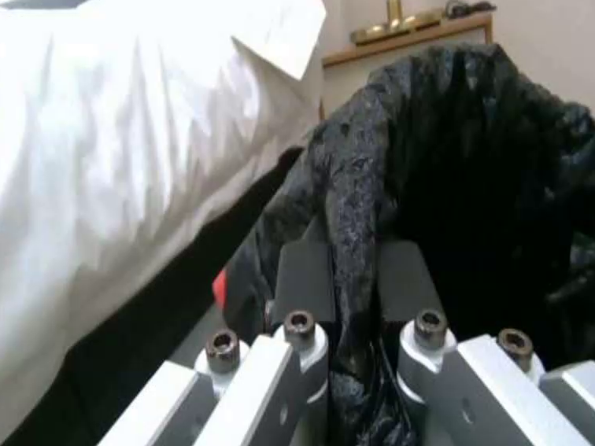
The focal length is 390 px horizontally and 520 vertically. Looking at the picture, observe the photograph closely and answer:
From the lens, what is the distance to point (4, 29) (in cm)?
36.7

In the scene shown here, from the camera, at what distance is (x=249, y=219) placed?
30.24 inches

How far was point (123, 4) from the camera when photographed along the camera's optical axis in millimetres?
551

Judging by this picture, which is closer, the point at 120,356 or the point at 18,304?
the point at 18,304

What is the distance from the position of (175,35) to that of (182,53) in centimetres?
2.5

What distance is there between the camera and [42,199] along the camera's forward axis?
33.2 centimetres

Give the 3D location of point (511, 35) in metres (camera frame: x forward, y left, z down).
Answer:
(1.040, -0.587, -0.386)

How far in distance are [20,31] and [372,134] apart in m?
0.394

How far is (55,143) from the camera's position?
0.357 m

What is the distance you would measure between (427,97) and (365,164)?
0.156 ft

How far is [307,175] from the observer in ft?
0.513

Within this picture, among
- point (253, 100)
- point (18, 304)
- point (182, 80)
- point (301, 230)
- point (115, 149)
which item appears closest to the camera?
point (301, 230)

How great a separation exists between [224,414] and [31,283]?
0.311 metres

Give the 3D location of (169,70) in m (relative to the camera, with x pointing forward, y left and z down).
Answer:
(0.525, 0.172, -0.154)

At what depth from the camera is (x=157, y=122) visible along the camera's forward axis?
18.78 inches

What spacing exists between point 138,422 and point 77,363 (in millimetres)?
386

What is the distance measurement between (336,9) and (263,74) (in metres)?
0.577

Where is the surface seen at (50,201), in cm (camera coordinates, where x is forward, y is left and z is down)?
(33.7, 21.3, -1.4)

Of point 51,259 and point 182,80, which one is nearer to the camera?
point 51,259

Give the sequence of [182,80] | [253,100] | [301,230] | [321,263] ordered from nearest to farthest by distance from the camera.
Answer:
[321,263] → [301,230] → [182,80] → [253,100]

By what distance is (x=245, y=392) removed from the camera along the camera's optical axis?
0.256 ft

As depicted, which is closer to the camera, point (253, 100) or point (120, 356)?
point (120, 356)

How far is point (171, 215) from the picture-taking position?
1.553ft
